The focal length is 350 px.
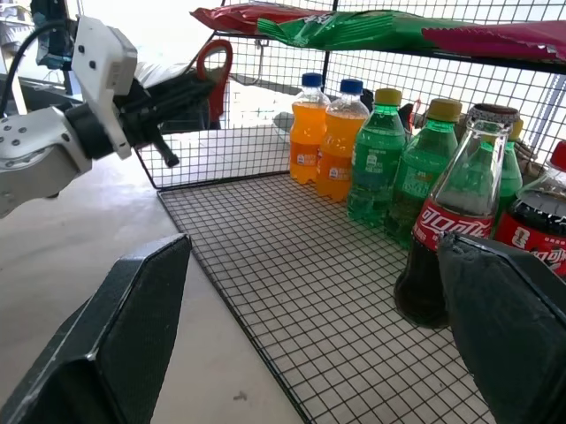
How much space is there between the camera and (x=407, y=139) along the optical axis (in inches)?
16.05

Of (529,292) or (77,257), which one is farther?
(77,257)

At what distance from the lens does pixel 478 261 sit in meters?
0.080

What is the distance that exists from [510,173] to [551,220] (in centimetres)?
5.6

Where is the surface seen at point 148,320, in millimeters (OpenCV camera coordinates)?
(-27, 22, 72)

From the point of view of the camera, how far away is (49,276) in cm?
31.0

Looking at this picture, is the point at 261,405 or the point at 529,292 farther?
the point at 261,405

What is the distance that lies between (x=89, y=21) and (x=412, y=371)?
0.341 meters

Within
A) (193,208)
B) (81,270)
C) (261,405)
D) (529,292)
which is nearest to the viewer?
(529,292)

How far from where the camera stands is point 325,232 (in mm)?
424

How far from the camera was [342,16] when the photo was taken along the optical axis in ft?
0.776

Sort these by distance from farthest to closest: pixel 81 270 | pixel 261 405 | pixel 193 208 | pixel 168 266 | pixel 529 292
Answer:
pixel 193 208 > pixel 81 270 > pixel 261 405 > pixel 168 266 > pixel 529 292

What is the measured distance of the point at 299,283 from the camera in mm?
339

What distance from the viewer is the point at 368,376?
254 mm

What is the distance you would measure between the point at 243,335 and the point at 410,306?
14.7 cm

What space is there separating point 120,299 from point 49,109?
27.7 cm

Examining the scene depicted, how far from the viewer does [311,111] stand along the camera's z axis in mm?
495

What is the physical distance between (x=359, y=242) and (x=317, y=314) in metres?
0.135

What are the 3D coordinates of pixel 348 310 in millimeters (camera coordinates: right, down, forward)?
(62, 88, 310)

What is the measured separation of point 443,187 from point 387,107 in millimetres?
155

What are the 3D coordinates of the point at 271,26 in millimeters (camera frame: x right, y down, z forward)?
(-6, -150, 282)

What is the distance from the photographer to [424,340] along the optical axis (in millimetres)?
289
